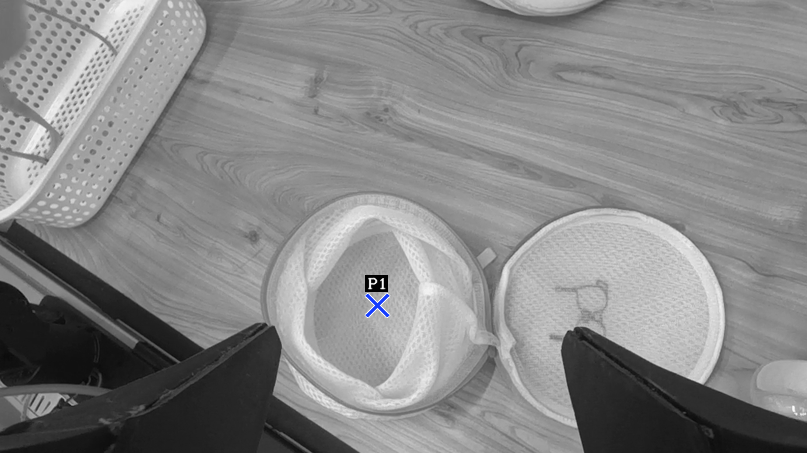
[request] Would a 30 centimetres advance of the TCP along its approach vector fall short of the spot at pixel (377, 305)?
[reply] no
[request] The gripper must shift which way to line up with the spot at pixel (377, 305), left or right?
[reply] left
